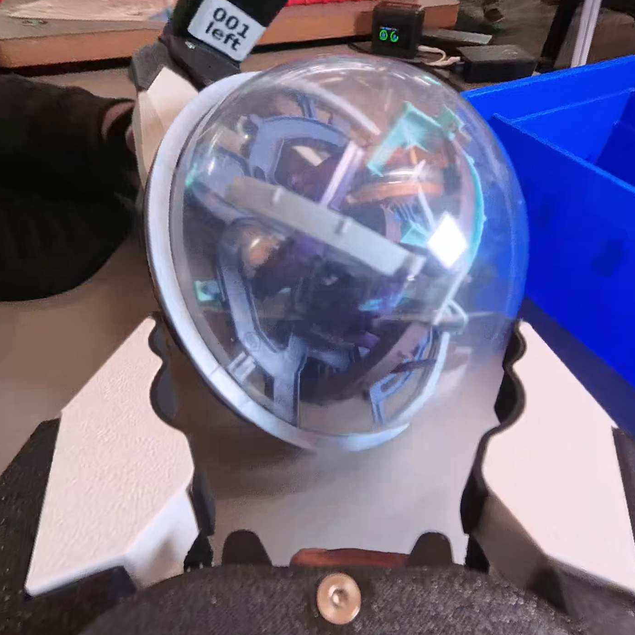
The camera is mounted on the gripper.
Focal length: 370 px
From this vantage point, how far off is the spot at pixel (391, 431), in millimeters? approx. 134 millimeters
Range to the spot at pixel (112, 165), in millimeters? approx. 310 millimeters
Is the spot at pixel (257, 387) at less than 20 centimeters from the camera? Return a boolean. true
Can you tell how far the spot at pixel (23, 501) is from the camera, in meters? approx. 0.067 meters
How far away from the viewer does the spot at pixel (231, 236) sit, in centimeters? approx. 11.8 centimeters
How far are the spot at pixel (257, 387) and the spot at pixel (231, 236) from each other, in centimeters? approx. 4.8 centimeters
